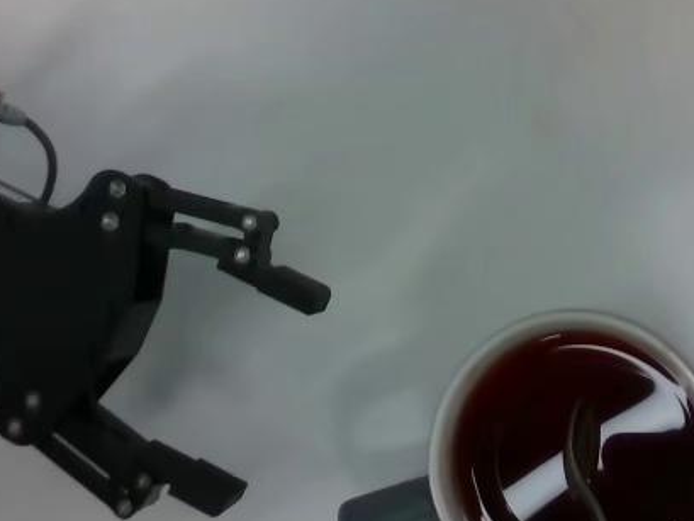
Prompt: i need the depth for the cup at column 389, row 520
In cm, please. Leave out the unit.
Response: 34.8

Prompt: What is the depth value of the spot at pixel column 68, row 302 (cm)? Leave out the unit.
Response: 32.1

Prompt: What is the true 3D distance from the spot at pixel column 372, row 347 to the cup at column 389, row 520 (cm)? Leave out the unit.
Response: 6.4

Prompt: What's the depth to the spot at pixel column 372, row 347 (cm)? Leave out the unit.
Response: 37.9

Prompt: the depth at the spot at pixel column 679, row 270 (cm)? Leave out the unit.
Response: 35.5

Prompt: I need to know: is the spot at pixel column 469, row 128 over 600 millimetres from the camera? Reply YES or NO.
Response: NO

